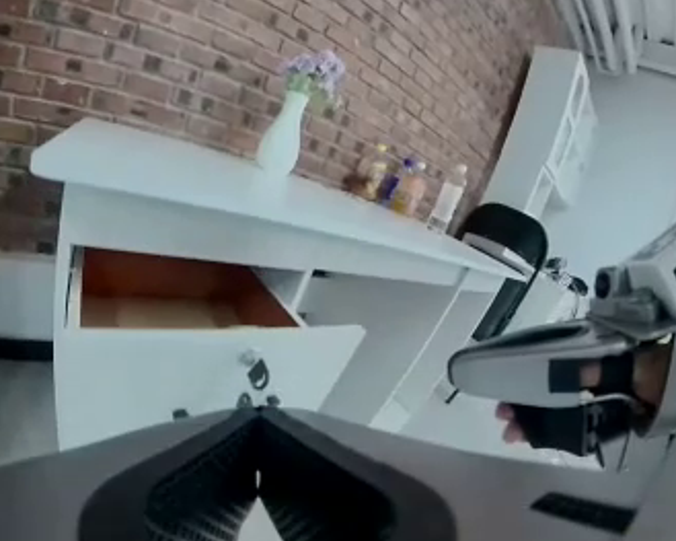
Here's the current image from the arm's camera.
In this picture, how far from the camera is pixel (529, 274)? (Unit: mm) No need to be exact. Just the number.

1459

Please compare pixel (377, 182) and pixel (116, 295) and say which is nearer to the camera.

pixel (116, 295)

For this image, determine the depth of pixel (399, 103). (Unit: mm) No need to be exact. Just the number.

1121

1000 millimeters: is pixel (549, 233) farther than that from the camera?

Yes

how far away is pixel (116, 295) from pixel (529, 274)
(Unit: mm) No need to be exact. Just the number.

1648

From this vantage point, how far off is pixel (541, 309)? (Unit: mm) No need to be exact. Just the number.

1454

